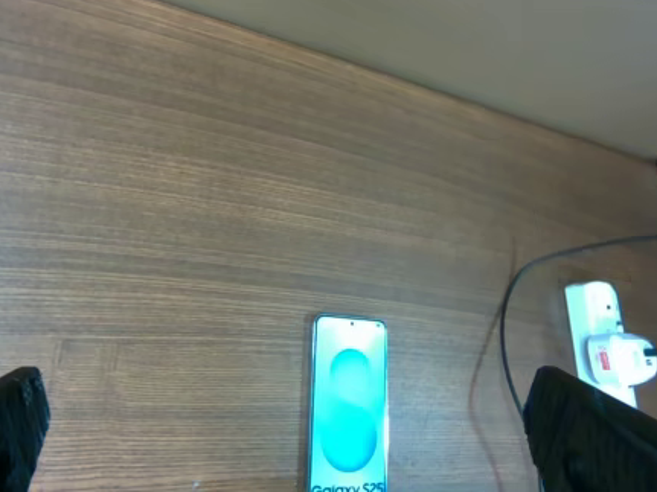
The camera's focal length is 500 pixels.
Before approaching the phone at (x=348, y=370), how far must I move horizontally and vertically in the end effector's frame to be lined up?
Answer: right by 4.7cm, then down by 21.7cm
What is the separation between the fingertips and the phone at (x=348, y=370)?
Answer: 32.6cm
